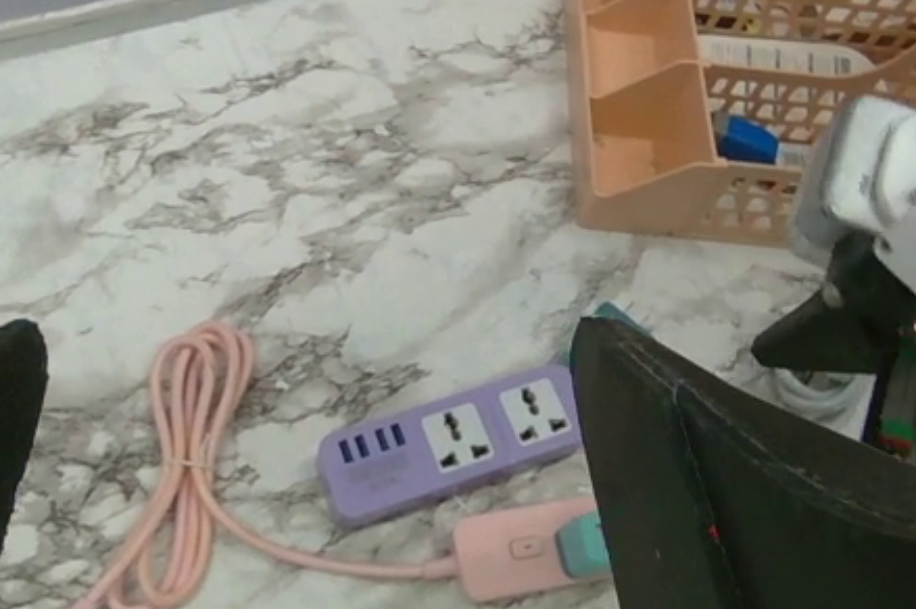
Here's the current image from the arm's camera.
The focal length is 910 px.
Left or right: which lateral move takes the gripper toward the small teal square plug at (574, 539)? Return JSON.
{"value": "right"}

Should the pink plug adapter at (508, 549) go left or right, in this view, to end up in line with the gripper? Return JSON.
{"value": "left"}

